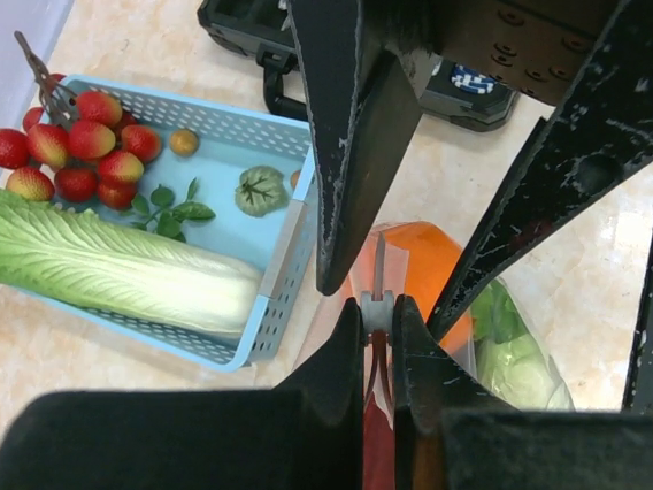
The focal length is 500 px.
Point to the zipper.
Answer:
[379, 349]

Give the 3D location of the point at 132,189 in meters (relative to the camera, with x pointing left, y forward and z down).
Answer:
(0.196, 0.531, -0.057)

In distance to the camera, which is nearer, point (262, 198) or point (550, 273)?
point (550, 273)

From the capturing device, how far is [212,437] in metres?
0.033

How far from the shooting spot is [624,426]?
0.100 ft

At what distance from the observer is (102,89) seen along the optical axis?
0.512 metres

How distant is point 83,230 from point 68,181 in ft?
0.355

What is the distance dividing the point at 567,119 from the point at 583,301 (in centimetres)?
36.3

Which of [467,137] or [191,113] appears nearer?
[467,137]

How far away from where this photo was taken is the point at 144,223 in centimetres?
50.8

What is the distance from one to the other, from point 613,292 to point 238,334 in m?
0.316

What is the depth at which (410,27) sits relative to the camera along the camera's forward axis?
10.8 cm

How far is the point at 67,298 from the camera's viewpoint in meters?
0.441

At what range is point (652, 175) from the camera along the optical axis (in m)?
0.390

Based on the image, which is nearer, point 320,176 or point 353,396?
point 353,396

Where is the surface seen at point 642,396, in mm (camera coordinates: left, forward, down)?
(-244, 356, 117)

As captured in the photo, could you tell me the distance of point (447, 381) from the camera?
84 mm

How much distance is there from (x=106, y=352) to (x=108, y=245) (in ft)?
0.508
